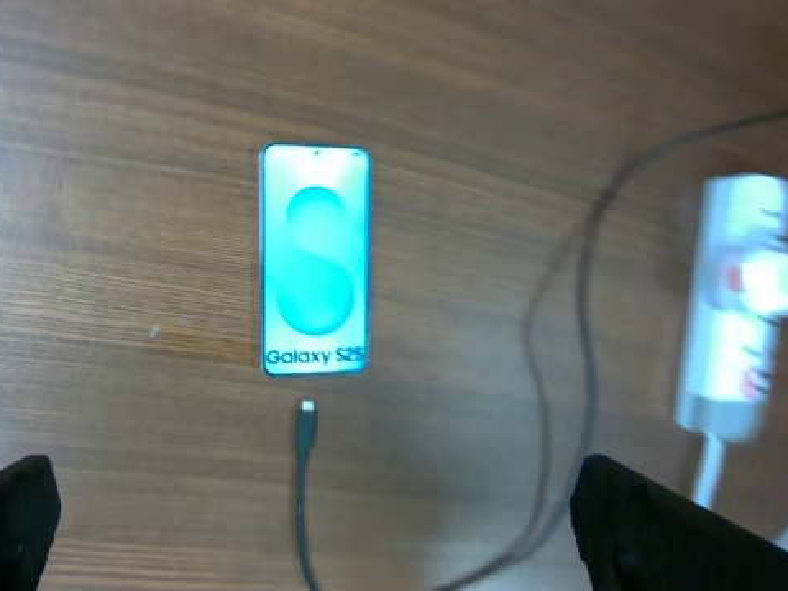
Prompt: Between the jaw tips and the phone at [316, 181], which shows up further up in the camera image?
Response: The phone at [316, 181].

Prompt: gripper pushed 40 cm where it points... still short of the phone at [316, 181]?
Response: No.

